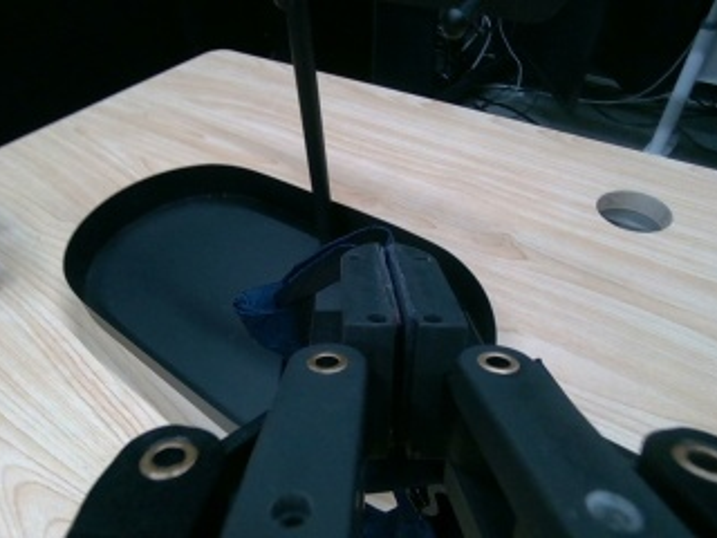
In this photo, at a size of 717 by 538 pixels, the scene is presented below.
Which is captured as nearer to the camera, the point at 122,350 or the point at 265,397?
the point at 265,397

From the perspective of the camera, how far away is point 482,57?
1.761 m

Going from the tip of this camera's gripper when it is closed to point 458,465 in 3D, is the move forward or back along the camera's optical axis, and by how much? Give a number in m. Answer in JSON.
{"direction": "back", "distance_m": 0.036}

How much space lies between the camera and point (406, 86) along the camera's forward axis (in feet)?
5.277

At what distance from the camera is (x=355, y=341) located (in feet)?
0.265

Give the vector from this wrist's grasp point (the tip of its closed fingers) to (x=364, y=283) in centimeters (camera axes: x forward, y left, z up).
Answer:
(-1.7, 0.4, 0.4)

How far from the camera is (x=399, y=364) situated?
0.085 metres

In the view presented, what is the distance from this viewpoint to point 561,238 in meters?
0.340

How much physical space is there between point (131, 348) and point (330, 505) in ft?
0.866

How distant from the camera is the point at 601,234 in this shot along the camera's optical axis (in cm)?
34.1

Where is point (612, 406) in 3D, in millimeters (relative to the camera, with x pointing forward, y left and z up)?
(248, -128, -69)

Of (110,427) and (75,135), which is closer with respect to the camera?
(110,427)

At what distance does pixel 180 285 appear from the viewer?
32.5 cm

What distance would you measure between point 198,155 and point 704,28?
4.527ft

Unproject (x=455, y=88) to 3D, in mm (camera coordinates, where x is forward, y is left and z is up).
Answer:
(1675, -333, 618)

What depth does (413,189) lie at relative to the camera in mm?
392

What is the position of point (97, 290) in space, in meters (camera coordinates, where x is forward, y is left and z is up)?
(0.327, 0.179, -0.015)

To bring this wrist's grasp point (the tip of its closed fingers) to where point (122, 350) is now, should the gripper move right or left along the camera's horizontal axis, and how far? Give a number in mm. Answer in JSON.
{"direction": "left", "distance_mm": 149}

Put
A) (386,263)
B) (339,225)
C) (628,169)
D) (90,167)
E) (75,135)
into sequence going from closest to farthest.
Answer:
(386,263) < (339,225) < (628,169) < (90,167) < (75,135)

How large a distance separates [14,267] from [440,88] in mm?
1546

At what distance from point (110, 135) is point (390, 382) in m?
0.514

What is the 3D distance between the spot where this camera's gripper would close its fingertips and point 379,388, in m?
0.034

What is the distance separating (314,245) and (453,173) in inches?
5.47

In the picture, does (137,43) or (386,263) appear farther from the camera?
(137,43)

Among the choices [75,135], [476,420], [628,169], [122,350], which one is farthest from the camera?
[75,135]

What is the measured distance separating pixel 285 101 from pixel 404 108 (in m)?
0.130

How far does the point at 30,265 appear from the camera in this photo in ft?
1.163
